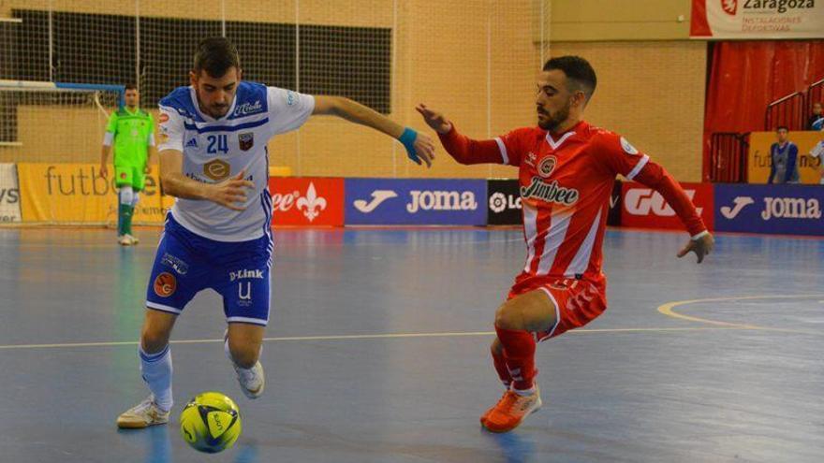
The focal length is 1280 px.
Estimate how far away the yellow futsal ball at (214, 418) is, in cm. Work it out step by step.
Edges: (179, 422), (242, 422)
True span ≈ 28.7 cm
Apparent span = 242 − 179 = 63 px
Distance from the camera = focal length × true span / apparent span = 1280 × 28.7 / 63 = 583.1 cm
